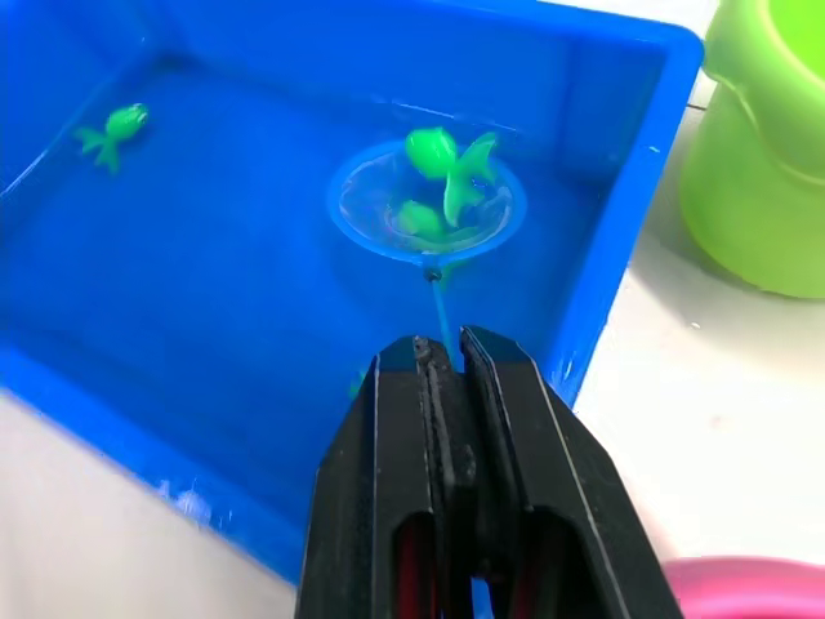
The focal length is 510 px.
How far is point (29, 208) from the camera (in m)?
0.245
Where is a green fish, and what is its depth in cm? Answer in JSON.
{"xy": [446, 156], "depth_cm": 18.1}
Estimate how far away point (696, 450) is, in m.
0.174
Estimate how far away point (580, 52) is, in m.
0.169
